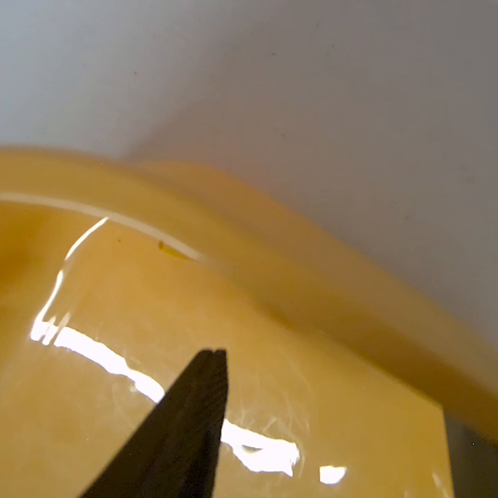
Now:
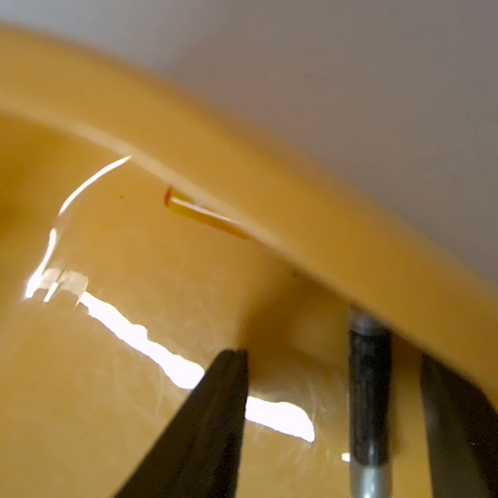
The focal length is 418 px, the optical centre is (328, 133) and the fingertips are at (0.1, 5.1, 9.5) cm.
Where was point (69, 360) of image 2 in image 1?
[72, 386]
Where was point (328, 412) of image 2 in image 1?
[303, 426]
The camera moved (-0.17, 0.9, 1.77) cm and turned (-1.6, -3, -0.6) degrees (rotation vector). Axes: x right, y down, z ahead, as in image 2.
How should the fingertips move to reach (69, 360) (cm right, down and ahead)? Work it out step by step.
In image 1: (72, 386)
Lens distortion: small
Corrected for the turn = (72, 386) rotated by (1.6, 3, 0.6) degrees = (102, 361)
Disparity in x = 102 - 69 = 33 px
Pixels from centre = 102 - 328 = -226 px
Depth = (focal length * move right - pixels from centre * move ahead) / disparity = (418 * (-0.17) - (-226) * 1.77) / 33 = (-71.06 - (-400.02)) / 33 = 328.96 / 33 = 10.0 cm
Right of the camera: about -6.2 cm
Down from the camera: about 5.0 cm
From the fingertips = (right, down, depth) - fingertips = (-6.2, 5.0, 10.0) - (0.1, 5.1, 9.5) = (-6.3, -0.1, 0.5) cm
Between the fingers? no
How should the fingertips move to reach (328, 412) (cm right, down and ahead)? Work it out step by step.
In image 1: (303, 426)
Lens distortion: small
Corrected for the turn = (303, 426) rotated by (1.6, 3, 0.6) degrees = (322, 408)
Disparity in x = 322 - 328 = -6 px, too small to triangulate
Estimated depth: about 10.0 cm
Right of the camera: about 0.0 cm
Down from the camera: about 6.2 cm
From the fingertips = (right, down, depth) - fingertips = (0.0, 6.2, 10.0) - (0.1, 5.1, 9.5) = (-0.1, 1.1, 0.5) cm
Between the fingers? maybe
